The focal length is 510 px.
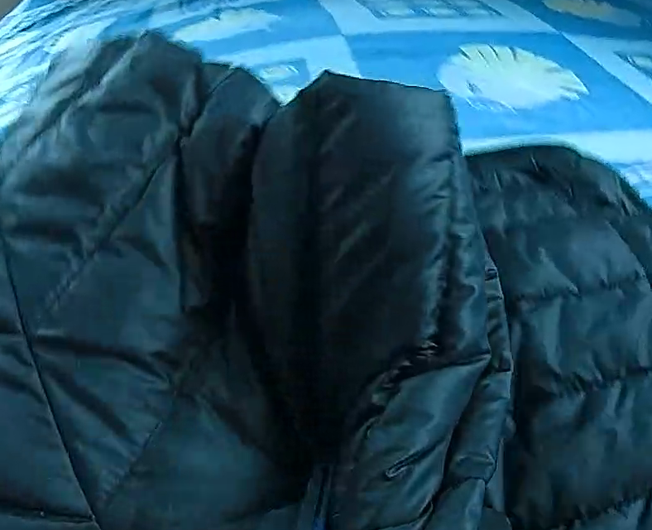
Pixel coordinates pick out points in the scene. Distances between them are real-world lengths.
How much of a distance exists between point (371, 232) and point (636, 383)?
0.313 ft

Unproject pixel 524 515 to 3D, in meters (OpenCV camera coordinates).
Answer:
(0.053, 0.066, 0.116)

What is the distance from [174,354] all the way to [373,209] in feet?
0.24

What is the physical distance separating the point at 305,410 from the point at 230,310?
0.04 metres

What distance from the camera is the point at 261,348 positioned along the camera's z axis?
5.64 inches

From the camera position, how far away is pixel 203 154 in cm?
15.9

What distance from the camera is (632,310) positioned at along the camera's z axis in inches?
5.89

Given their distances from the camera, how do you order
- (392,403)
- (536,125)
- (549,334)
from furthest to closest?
(536,125), (549,334), (392,403)

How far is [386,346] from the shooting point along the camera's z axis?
109mm

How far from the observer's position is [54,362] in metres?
0.14

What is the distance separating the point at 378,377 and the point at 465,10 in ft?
1.86

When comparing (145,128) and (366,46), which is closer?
(145,128)

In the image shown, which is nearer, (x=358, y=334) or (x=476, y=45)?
(x=358, y=334)

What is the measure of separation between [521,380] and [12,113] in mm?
600

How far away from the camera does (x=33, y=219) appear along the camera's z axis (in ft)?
0.50

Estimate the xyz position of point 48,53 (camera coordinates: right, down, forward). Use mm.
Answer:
(-440, -346, 661)

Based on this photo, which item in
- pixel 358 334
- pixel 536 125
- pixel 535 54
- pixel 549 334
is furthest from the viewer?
pixel 535 54

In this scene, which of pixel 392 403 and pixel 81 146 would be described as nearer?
pixel 392 403

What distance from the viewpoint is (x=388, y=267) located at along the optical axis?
0.382 ft

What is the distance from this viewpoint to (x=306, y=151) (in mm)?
140

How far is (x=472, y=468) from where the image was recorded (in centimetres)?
8.9

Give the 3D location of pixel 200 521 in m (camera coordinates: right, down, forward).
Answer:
(-0.036, 0.068, 0.122)
